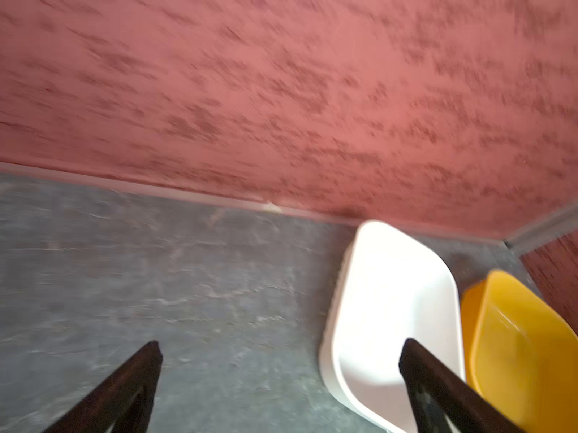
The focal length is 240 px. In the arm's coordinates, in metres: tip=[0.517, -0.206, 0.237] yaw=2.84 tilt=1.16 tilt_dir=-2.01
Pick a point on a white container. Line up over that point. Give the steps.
White container: pixel (395, 301)
Where the gripper would land: (217, 398)
Offset right in the image ≈ 0.260 m
Offset up in the image ≈ 0.120 m
Image right, in the arm's axes = (cos(yaw), sin(yaw)) = (cos(2.84), sin(2.84)) = (-0.955, 0.297)
Image up, in the arm's axes = (-sin(yaw), cos(yaw)) = (-0.297, -0.955)
Move = offset right × image right + offset up × image up = 0.260 × (-0.955, 0.297) + 0.120 × (-0.297, -0.955) = (-0.284, -0.037) m
New position = tip + move = (0.517, -0.206) + (-0.284, -0.037) = (0.233, -0.243) m
Length of the move = √((-0.284)² + (-0.037)²) = 0.286 m
Lined up before the move (within 0.02 m)? 0.286 ≥ 0.02, so no
